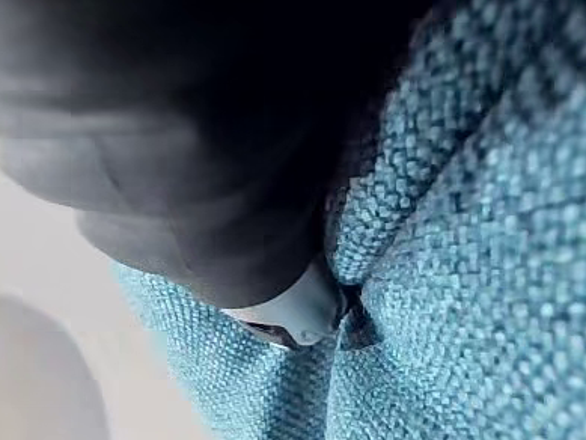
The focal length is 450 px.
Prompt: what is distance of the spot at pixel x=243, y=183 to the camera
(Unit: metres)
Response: approximately 0.056 metres

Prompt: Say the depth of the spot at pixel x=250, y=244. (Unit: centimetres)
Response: approximately 6.5 centimetres

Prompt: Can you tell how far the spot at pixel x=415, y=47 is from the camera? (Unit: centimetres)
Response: approximately 4.9 centimetres

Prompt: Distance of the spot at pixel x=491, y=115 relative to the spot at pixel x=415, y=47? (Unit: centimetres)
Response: approximately 1.1 centimetres

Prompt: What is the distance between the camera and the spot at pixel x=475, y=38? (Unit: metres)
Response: approximately 0.045 metres

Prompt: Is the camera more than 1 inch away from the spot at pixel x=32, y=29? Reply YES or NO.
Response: YES

